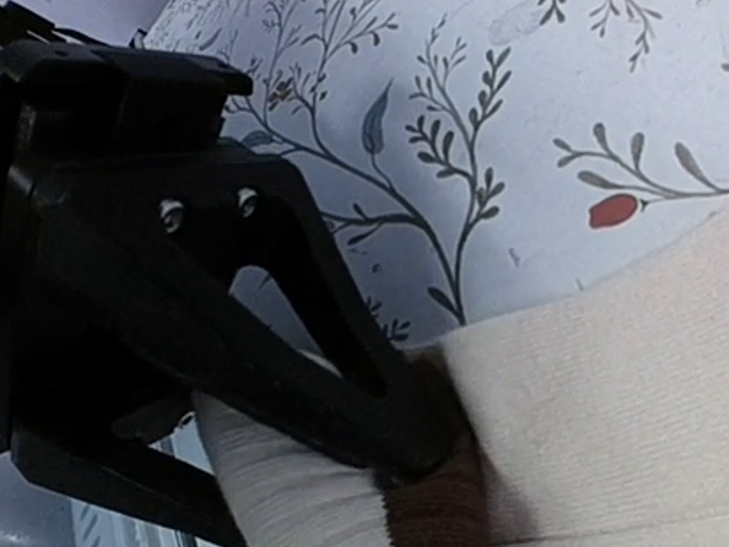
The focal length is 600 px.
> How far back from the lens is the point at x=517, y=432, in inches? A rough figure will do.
Around 4 in.
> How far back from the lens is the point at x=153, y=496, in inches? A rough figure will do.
Around 4 in.
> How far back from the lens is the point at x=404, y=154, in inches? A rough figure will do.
Around 6 in.
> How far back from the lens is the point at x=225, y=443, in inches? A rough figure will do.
Around 4 in.
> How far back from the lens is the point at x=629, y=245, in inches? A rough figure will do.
Around 4 in.
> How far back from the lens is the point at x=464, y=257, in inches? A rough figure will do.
Around 5 in.
